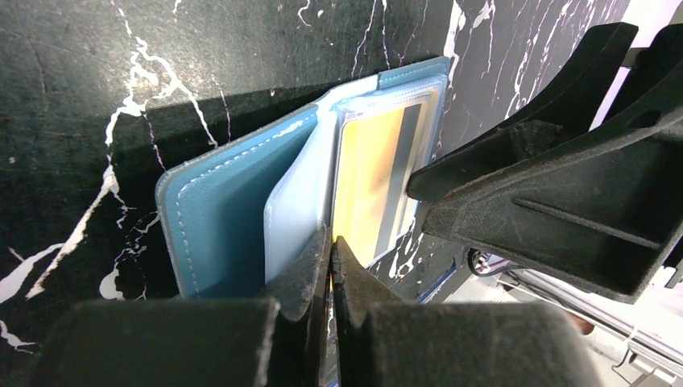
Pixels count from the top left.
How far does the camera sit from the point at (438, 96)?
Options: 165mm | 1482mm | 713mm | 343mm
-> 165mm
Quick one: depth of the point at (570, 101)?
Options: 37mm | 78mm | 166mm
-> 166mm
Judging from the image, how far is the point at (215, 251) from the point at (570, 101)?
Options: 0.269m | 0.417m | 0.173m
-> 0.173m
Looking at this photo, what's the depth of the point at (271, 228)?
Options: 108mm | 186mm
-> 108mm
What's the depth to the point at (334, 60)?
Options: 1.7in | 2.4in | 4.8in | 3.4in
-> 4.8in
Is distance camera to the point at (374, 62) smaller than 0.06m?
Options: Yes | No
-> No
